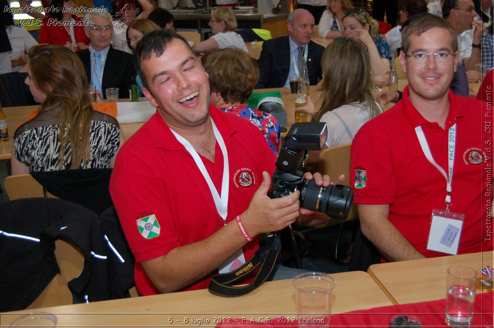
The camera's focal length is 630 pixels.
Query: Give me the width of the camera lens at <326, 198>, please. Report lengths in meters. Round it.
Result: roughly 0.07 meters
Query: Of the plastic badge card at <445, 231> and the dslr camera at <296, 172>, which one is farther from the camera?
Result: The plastic badge card is more distant.
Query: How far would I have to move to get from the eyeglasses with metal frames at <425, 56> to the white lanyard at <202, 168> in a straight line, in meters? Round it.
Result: Around 0.71 meters.
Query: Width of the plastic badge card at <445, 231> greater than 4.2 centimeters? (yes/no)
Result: Yes.
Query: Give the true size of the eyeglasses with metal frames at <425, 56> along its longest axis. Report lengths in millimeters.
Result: Around 132 millimeters, longest side.
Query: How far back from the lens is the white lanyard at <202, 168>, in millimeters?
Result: Depth: 1600 millimeters.
